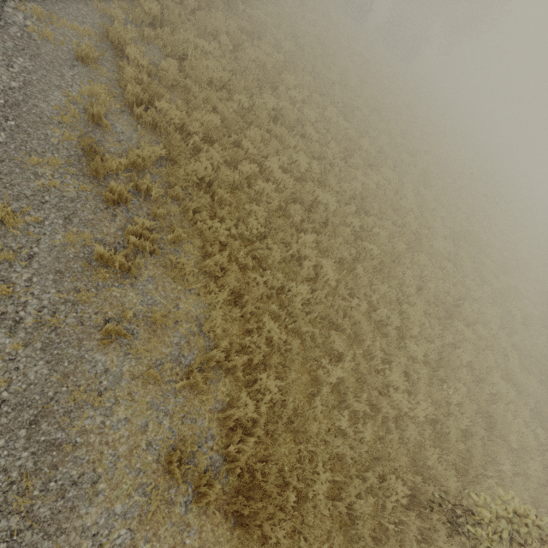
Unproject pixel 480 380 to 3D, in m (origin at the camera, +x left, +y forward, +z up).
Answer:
(-6.59, 8.73, -3.40)

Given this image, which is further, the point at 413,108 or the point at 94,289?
the point at 413,108

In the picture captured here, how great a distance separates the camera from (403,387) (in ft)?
20.2

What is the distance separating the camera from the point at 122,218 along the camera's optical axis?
5.00 meters

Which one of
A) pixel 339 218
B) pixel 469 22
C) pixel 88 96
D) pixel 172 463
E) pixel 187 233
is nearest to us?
pixel 172 463

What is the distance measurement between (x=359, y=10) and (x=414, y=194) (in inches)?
1051

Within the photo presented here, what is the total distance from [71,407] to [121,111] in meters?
6.10

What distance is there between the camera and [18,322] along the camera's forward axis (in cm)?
356

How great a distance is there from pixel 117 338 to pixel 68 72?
239 inches

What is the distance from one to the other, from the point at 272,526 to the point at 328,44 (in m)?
23.0

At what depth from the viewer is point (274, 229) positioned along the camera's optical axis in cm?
675

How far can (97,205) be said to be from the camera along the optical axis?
15.9ft

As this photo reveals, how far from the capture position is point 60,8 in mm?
6789

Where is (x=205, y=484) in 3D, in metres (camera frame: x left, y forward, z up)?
(0.93, 3.76, -2.89)

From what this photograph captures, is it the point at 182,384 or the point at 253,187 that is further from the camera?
the point at 253,187

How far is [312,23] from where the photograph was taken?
18672mm

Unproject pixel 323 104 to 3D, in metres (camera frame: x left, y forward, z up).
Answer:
(-2.30, 12.78, 7.89)

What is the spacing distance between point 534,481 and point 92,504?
33.4 ft

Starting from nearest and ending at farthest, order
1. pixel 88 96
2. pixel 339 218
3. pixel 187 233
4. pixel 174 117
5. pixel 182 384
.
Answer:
pixel 182 384
pixel 187 233
pixel 88 96
pixel 174 117
pixel 339 218

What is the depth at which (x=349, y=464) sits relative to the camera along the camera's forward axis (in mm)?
5223

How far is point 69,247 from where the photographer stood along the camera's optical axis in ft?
14.1
